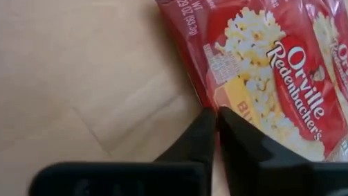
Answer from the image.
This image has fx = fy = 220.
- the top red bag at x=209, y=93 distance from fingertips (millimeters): 14
